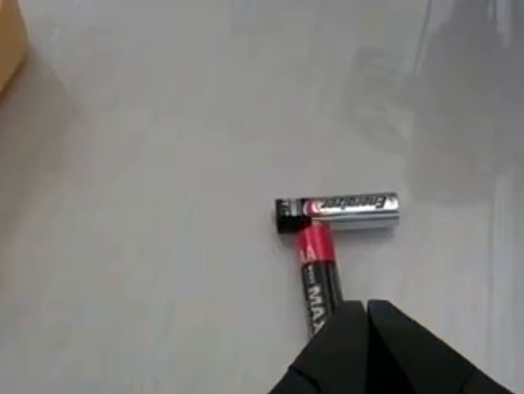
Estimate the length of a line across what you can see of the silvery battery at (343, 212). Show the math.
Physical size ≈ 4.8 cm
Edges: (275, 216), (398, 209)
Size in the image = sqrt((398 - 275)^2 + (216 - 209)^2) = 123 px
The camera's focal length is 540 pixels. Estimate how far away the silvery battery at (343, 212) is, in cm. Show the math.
Depth = focal length * physical size / size in the image = 540 * 4.8 / 123 = 21.1 cm
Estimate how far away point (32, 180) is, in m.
0.226
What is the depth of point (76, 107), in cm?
24.6
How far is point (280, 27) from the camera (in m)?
0.277
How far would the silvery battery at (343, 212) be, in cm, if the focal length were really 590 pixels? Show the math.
Depth = focal length * physical size / size in the image = 590 * 4.8 / 123 = 23.0 cm
